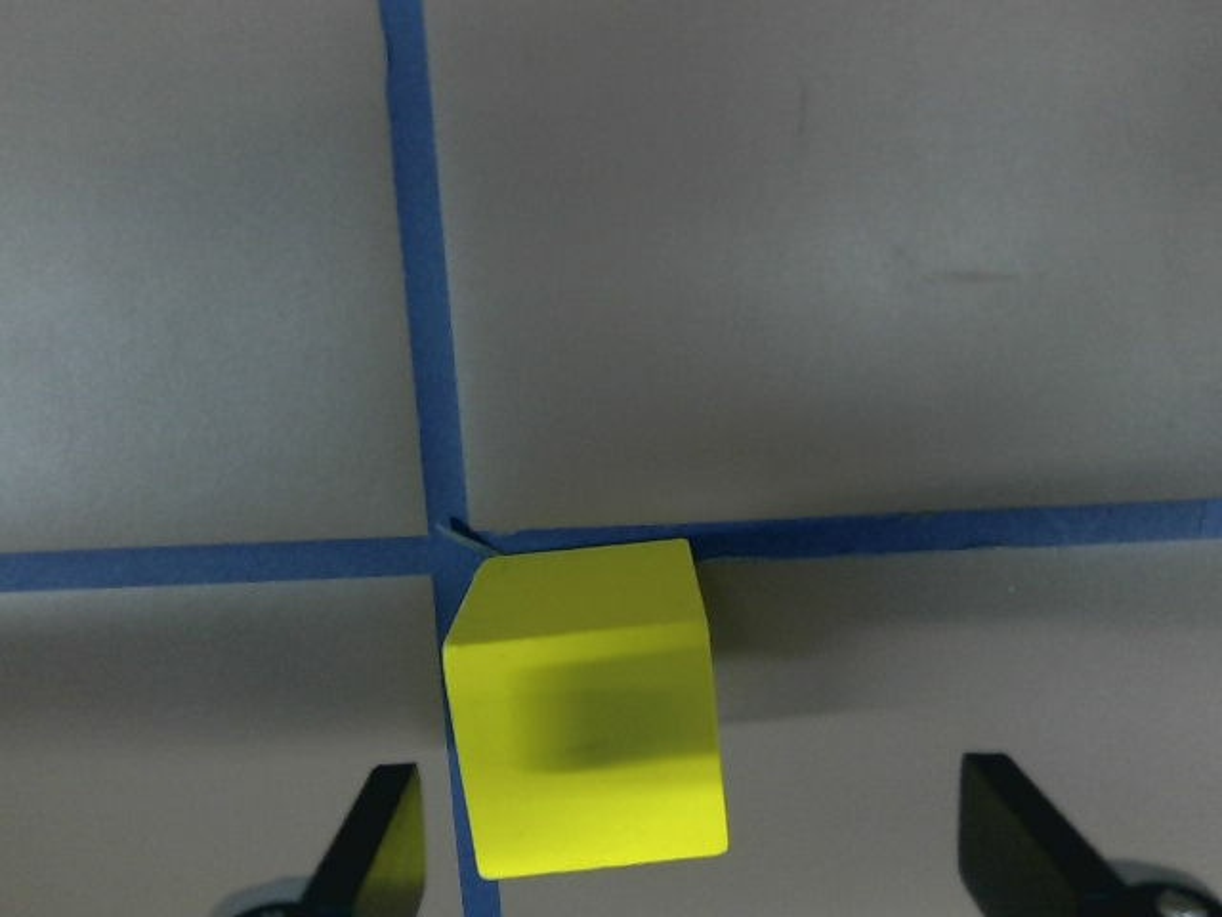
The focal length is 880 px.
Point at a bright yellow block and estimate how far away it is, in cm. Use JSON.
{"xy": [579, 660], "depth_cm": 16.0}
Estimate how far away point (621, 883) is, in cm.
22.8
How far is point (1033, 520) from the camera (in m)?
0.207
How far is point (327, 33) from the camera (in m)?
0.190
